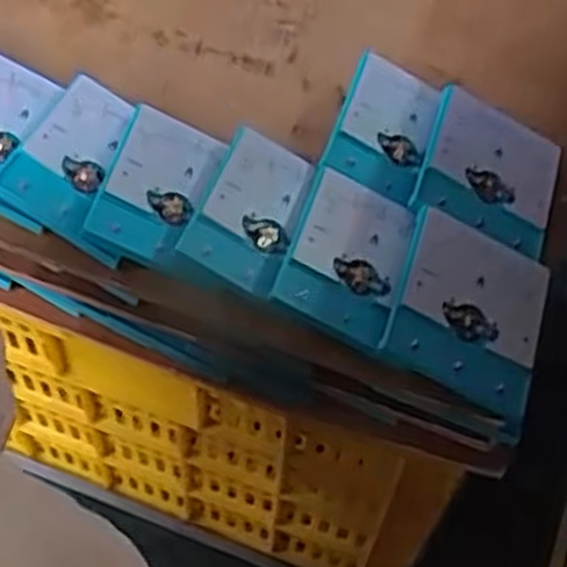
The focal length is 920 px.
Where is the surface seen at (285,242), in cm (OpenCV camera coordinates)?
(0.1, -2.7, 59.6)

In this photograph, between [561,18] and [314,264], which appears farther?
[561,18]

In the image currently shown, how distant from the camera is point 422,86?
2.204 ft

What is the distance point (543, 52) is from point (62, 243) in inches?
19.16

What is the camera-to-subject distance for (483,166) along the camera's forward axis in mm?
637

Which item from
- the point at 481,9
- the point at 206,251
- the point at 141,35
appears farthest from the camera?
the point at 481,9

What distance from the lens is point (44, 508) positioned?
0.262 meters

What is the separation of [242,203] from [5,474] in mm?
347

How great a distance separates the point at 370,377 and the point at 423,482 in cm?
18.6

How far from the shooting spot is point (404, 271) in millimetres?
588

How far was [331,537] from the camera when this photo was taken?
2.929 feet

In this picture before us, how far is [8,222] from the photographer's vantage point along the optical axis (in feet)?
1.970

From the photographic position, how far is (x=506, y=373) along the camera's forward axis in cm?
56.2

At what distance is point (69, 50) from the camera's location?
2.468 ft

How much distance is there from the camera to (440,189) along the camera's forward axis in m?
0.620

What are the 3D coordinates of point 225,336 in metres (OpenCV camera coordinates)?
(-0.038, 0.035, 0.611)

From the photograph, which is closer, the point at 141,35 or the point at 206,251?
the point at 206,251

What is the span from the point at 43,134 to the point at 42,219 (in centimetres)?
6.1

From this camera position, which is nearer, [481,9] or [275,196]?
[275,196]

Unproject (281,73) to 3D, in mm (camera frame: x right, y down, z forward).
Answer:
(-2, -162, 718)

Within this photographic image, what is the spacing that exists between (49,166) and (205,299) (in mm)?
137

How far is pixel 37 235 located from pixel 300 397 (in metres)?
0.212

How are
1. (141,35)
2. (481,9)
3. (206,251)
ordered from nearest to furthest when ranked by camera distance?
1. (206,251)
2. (141,35)
3. (481,9)
